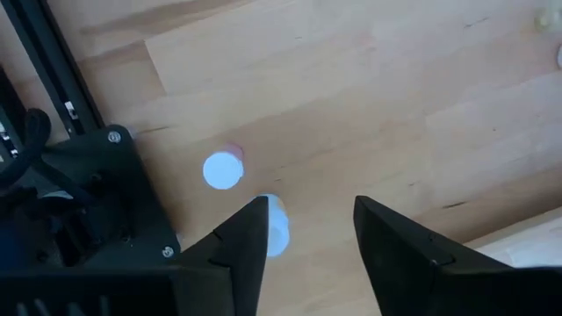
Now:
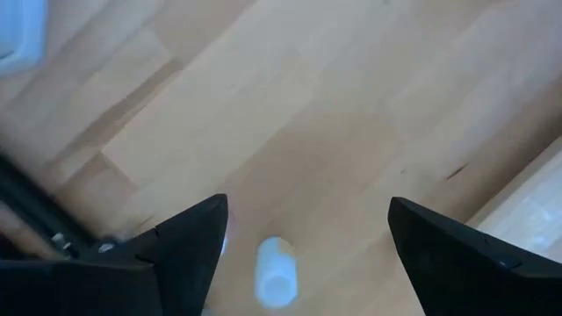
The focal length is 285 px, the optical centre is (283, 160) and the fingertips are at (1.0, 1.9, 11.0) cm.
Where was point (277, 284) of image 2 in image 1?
[274, 235]
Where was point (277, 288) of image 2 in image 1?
[273, 238]
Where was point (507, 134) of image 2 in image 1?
[508, 190]
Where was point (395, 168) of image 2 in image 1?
[404, 179]
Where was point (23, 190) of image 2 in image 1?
[50, 43]
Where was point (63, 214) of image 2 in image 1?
[80, 86]
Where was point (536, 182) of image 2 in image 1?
[519, 238]
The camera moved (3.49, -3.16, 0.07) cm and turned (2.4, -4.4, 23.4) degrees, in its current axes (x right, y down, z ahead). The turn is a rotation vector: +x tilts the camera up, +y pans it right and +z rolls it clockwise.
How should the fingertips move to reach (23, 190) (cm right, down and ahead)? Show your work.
Match in image 1: (50, 43)
Lens distortion: small
Without the rotation = (50, 43) rotated by (-2.4, 4.4, -23.4) degrees = (63, 153)
Shift in x = 63 - 23 = 40 px
Pixels from centre = 63 - 283 = -220 px
Depth = (focal length * move right - pixels from centre * move ahead) / shift = (285 * 3.49 - (-220) * 0.07) / 40 = (994.65 - (-15.4)) / 40 = 1010.05 / 40 = 25.3 cm
Right of the camera ≈ -23.5 cm
Down from the camera ≈ 2.7 cm
From the fingertips = (right, down, depth) - fingertips = (-23.5, 2.7, 25.3) - (1.0, 1.9, 11.0) = (-24.5, 0.8, 14.3) cm
Would the fingertips close on that exact spot? no
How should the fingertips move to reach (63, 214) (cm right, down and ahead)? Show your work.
Match in image 1: (80, 86)
Lens distortion: small
Without the rotation = (80, 86) rotated by (-2.4, 4.4, -23.4) degrees = (102, 179)
Shift in x = 102 - 63 = 39 px
Pixels from centre = 102 - 283 = -181 px
Depth = (focal length * move right - pixels from centre * move ahead) / shift = (285 * 3.49 - (-181) * 0.07) / 39 = (994.65 - (-12.67)) / 39 = 1007.32 / 39 = 25.8 cm
Right of the camera ≈ -20.2 cm
Down from the camera ≈ 5.0 cm
From the fingertips = (right, down, depth) - fingertips = (-20.2, 5.0, 25.8) - (1.0, 1.9, 11.0) = (-21.2, 3.1, 14.8) cm
Would the fingertips close on that exact spot? no
